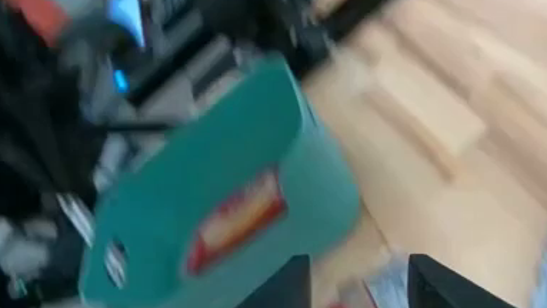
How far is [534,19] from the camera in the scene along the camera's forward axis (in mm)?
444

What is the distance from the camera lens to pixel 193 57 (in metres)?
0.976

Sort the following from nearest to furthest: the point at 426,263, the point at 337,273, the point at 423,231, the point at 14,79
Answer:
the point at 426,263 < the point at 14,79 < the point at 423,231 < the point at 337,273

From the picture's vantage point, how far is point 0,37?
33.2 cm

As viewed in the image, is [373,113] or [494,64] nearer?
[494,64]

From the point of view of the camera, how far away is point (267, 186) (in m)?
0.533

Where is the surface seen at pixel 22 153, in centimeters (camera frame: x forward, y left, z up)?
(34.4, 17.5, 0.0)

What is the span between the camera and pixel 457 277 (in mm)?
86

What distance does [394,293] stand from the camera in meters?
0.355

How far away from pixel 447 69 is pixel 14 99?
0.393m

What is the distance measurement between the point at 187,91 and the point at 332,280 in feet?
2.112

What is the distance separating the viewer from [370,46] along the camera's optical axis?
0.611 m

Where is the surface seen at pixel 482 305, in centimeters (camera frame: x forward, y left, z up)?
(7.2, -3.5, -2.5)

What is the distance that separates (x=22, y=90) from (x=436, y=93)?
0.366 m

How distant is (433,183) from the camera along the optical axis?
40.2 centimetres

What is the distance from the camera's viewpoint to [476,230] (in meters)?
0.346

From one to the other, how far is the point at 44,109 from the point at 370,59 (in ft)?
1.272

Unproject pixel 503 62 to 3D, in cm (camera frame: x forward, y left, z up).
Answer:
(43.6, -22.4, 9.0)

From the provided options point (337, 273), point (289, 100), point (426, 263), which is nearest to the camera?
point (426, 263)

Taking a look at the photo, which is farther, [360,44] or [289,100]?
[360,44]

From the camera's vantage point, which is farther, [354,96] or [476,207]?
[354,96]

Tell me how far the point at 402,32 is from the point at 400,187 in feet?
0.807

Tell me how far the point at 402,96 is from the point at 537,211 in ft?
0.720
